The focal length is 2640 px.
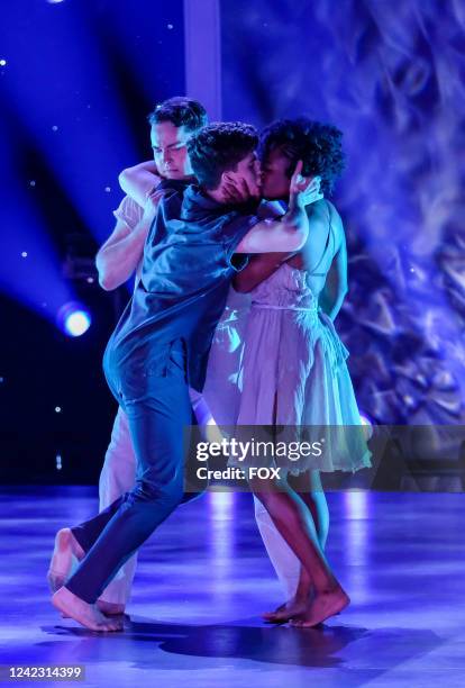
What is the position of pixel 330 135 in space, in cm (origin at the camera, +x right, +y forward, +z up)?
(24, 642, 51)

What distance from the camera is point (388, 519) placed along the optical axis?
10.4 metres

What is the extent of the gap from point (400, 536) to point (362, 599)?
2478mm

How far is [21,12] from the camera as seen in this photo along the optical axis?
13.4 m

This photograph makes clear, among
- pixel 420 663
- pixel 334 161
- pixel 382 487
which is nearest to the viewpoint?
pixel 420 663

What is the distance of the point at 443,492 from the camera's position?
41.3 feet

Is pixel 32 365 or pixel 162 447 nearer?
pixel 162 447

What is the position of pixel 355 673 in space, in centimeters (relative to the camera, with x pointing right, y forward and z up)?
(24, 508, -63)

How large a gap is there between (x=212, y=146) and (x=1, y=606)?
1383 mm

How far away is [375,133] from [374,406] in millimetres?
1391

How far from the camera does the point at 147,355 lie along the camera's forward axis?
5899 mm

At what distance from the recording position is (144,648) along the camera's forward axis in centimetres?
562

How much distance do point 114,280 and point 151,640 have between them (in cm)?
102

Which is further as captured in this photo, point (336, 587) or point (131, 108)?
point (131, 108)

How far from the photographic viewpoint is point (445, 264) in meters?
13.3

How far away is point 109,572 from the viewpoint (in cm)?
584

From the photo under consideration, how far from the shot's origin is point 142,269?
6.15m

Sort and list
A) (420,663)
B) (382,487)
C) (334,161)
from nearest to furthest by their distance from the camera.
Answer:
(420,663)
(334,161)
(382,487)

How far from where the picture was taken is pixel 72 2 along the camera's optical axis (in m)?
13.4

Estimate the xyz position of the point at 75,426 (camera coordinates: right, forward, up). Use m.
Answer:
(-0.82, 13.81, -0.43)

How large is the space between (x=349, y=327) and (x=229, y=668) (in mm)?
8243

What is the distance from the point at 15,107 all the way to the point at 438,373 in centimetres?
255

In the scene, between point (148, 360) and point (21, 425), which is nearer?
point (148, 360)
